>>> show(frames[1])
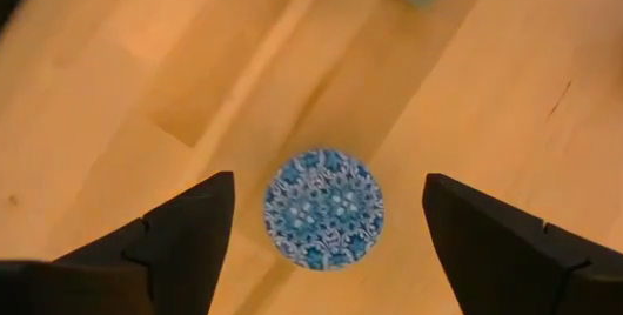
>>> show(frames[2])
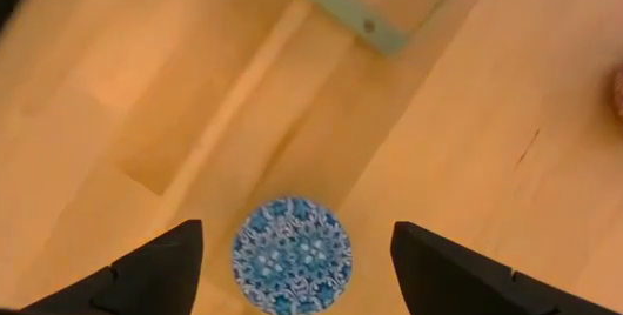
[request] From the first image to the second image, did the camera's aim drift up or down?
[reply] up
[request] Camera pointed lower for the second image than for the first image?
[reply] no
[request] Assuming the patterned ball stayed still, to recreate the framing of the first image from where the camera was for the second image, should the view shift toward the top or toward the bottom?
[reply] toward the bottom
